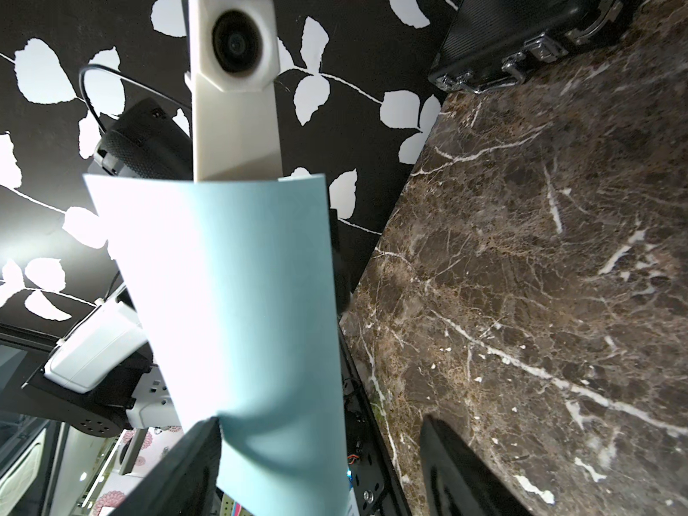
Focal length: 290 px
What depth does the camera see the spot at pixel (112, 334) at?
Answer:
25.3 centimetres
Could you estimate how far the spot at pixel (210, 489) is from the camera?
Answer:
8.1 centimetres
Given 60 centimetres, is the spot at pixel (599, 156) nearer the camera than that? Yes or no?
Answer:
Yes
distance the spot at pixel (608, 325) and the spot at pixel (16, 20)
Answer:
89.5 centimetres
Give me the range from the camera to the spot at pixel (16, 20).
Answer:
44.9 centimetres
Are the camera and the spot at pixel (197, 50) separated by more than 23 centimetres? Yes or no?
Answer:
No
